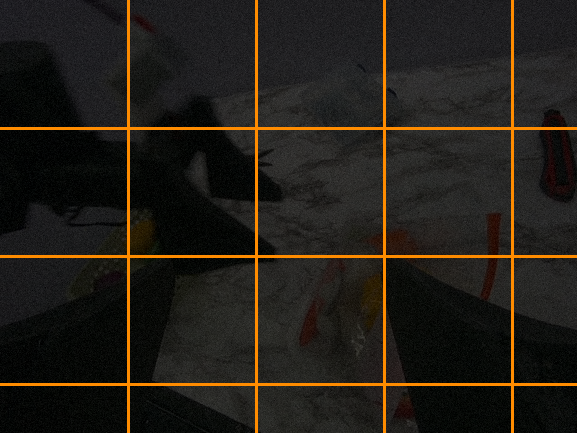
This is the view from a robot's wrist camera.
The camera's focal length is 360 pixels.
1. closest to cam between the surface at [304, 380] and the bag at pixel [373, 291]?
bag at pixel [373, 291]
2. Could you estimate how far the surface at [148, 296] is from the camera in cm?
12.0
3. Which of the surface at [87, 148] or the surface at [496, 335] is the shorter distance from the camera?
surface at [496, 335]
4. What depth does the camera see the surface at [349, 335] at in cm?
42.3
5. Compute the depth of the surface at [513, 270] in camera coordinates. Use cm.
45.2
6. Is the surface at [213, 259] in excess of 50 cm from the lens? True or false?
False
